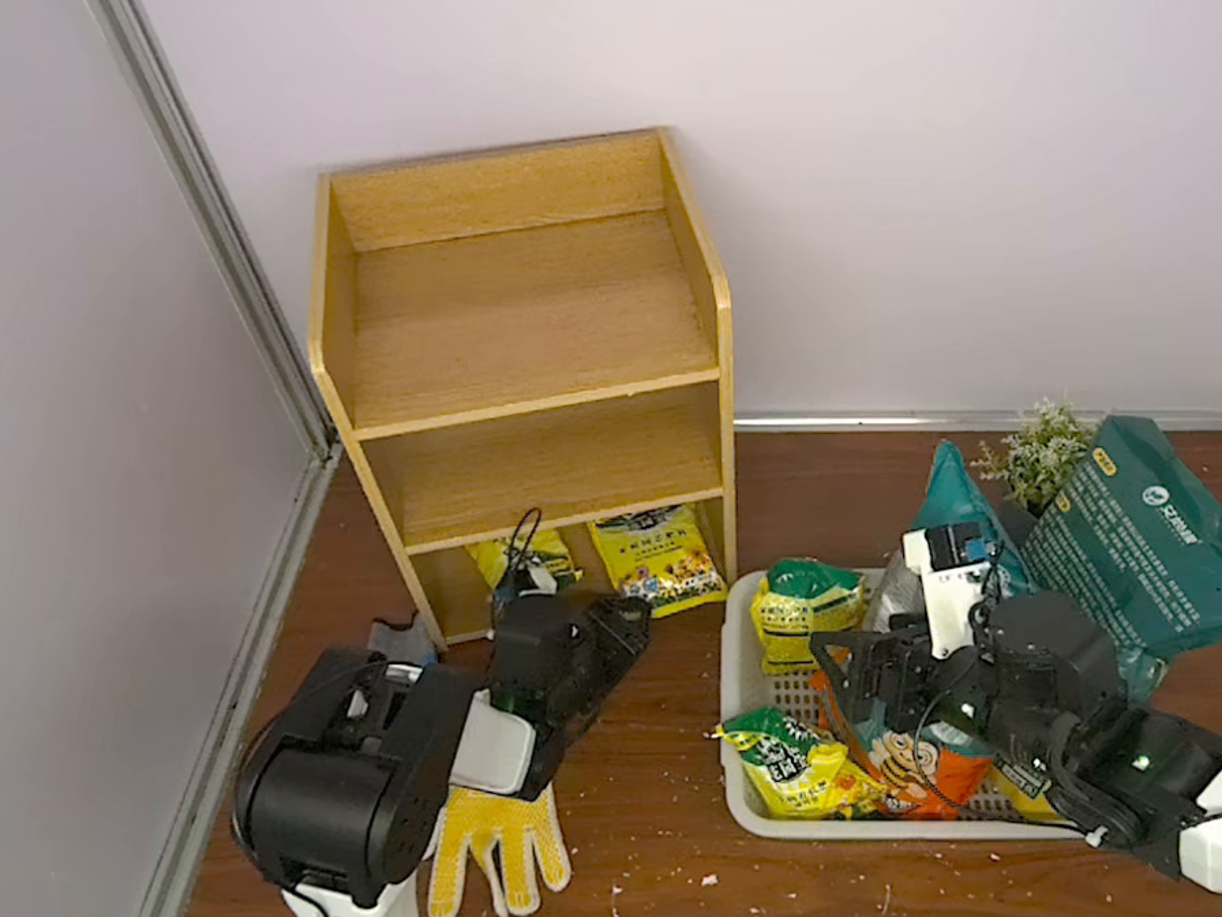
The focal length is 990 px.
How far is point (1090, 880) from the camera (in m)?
0.880
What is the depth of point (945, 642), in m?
0.685
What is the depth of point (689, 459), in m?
0.975
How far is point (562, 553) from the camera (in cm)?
105.9
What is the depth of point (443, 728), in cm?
55.9
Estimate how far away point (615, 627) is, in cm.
92.0
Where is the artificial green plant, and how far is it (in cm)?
(1035, 461), 96.8 cm
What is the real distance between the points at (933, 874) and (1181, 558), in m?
0.354
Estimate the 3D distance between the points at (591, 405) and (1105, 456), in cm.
43.7
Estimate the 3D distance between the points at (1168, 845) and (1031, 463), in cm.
48.6
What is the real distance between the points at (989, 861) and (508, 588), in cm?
50.6
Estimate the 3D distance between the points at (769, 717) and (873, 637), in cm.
20.1
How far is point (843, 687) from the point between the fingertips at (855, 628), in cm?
7.8
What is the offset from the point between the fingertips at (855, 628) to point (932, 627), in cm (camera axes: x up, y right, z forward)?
1.2, 4.1, -9.2
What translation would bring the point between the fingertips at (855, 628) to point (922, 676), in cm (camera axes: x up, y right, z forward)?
-2.2, 3.4, -9.4
